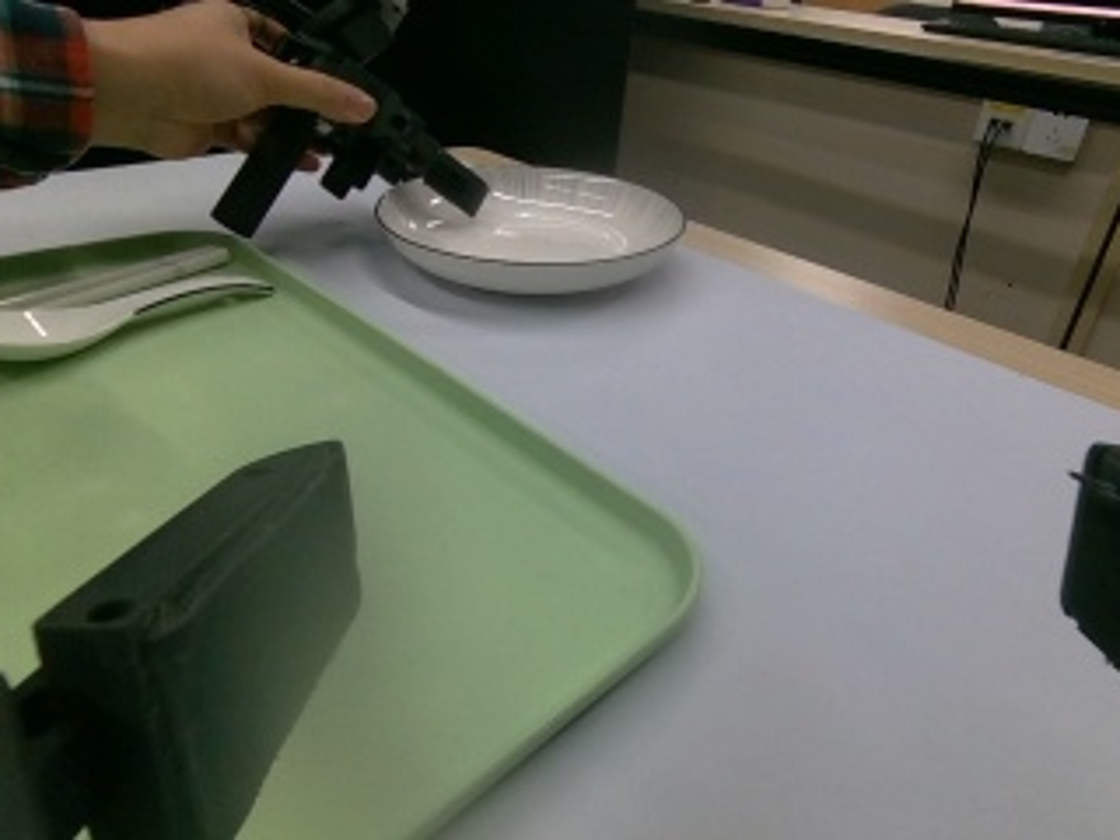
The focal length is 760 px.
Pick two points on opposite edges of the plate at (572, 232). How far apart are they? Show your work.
Real size ≈ 17.2 cm
Opposite edges: (386, 229), (684, 229)
Size in pixels = 684 - 386 = 298 px
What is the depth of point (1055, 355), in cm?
46.1
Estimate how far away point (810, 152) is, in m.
1.624
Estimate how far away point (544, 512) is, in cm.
26.0
